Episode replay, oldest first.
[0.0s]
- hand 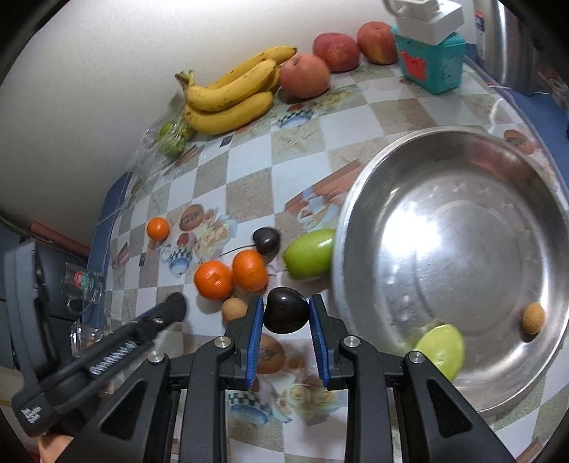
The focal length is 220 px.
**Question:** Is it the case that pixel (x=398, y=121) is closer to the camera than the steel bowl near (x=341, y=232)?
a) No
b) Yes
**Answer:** a

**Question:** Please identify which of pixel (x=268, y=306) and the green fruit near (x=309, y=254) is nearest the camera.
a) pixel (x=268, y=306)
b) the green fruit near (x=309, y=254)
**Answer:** a

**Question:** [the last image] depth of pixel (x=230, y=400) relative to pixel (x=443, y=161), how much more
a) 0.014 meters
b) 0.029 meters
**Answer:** b

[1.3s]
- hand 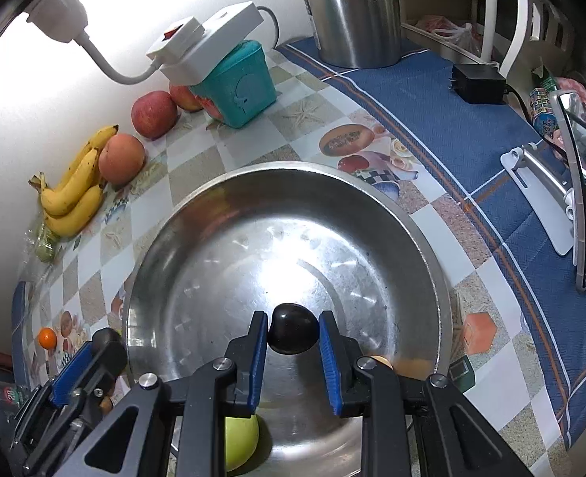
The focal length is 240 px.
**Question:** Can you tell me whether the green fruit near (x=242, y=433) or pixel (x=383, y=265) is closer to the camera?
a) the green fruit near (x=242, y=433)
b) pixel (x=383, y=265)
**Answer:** a

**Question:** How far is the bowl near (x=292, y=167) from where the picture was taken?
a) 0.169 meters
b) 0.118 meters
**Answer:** a

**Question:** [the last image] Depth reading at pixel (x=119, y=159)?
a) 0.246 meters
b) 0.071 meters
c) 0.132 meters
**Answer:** a

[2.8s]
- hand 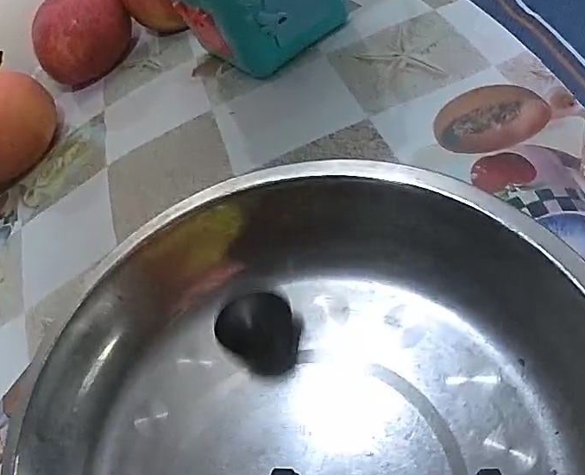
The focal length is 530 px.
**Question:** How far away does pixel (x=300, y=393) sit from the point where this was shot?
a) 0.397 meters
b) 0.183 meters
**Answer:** b

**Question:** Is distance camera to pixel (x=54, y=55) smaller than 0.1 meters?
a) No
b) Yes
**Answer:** a

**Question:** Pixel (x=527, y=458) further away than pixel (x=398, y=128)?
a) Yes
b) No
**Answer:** b

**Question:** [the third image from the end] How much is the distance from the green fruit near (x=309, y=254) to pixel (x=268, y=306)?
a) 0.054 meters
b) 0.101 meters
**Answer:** a

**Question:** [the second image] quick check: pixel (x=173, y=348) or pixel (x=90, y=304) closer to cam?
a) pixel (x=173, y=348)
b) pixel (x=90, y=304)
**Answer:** a

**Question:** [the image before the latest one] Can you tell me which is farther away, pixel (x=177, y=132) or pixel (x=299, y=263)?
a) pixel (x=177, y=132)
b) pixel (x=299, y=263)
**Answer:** a

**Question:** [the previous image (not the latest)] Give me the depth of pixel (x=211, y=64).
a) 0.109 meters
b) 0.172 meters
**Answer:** b

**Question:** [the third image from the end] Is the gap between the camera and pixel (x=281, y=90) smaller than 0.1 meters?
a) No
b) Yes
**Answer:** a

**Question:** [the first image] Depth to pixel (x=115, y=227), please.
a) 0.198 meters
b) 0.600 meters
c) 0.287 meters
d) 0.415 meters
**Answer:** d

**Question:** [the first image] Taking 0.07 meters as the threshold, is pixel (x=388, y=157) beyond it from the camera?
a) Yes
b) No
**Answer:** a

